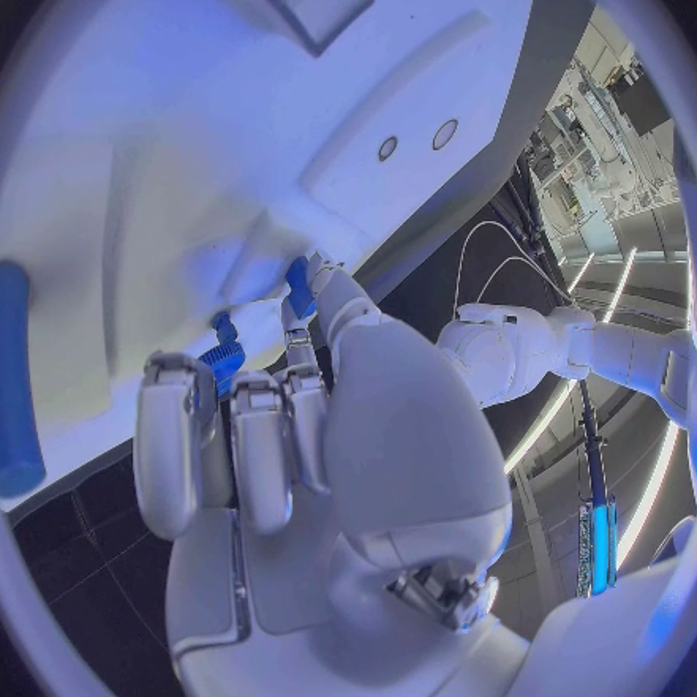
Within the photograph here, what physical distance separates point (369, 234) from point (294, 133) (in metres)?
0.11

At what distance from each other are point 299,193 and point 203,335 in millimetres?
101

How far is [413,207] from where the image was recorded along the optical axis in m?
0.19

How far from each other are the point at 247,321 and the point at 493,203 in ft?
2.33

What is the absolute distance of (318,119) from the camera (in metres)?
0.06

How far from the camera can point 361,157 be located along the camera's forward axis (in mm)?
88

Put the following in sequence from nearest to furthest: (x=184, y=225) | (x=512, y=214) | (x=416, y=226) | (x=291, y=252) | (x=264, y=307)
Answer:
(x=184, y=225) < (x=291, y=252) < (x=264, y=307) < (x=416, y=226) < (x=512, y=214)

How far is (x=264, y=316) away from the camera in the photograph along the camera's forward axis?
18.2cm

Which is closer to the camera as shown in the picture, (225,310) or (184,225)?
(184,225)

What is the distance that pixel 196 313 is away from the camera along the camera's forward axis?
10.6 centimetres

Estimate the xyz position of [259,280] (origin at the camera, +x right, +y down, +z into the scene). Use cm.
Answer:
(-5.3, -3.3, 12.0)

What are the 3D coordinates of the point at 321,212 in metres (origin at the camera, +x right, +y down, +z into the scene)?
(-0.016, -0.063, 0.113)

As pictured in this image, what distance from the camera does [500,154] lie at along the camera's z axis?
0.21m

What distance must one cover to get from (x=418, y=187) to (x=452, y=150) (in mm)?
40

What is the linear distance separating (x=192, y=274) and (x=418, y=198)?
0.619ft

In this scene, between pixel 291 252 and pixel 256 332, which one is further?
pixel 256 332

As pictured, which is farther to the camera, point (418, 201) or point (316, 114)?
point (418, 201)

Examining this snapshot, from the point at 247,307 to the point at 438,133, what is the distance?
0.533 ft

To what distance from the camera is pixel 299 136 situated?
0.07 meters

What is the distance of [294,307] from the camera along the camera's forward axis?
12.8 cm

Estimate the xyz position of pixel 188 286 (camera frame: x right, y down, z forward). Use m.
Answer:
(-0.078, -0.024, 0.086)

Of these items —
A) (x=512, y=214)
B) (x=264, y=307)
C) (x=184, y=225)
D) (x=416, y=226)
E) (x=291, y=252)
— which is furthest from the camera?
(x=512, y=214)

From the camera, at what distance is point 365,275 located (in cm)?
30.1
